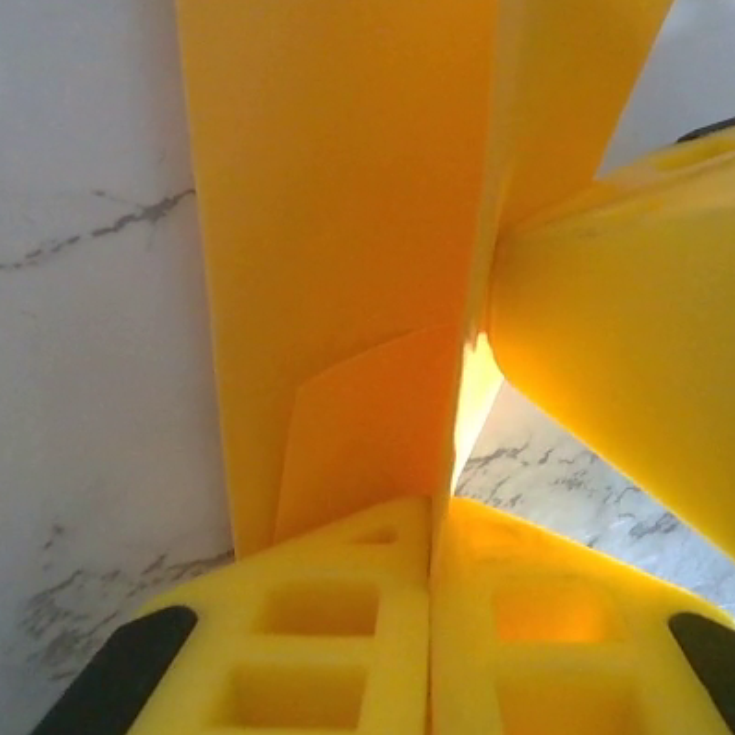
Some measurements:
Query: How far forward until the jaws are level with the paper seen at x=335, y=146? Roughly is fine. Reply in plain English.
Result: Depth-wise, along the approach, the paper seen at x=335, y=146 lies in front of the fingers by 1 centimetre.
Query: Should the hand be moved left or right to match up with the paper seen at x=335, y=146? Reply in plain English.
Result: Aligning the TCP with the paper seen at x=335, y=146 requires a shift to the left.
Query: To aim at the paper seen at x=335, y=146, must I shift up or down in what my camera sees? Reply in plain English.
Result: Seen from the hand camera, aiming at the paper seen at x=335, y=146 calls for a shift up.
